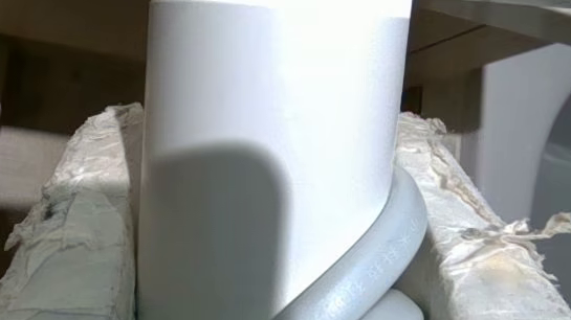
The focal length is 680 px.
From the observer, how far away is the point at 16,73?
0.81m

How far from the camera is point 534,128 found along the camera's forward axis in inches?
28.82

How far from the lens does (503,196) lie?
2.284ft

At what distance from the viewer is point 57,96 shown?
32.88 inches

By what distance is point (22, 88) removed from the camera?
2.674 feet

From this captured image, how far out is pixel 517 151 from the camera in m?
0.71

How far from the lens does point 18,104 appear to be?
81.1 centimetres

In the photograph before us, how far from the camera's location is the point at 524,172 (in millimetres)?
715
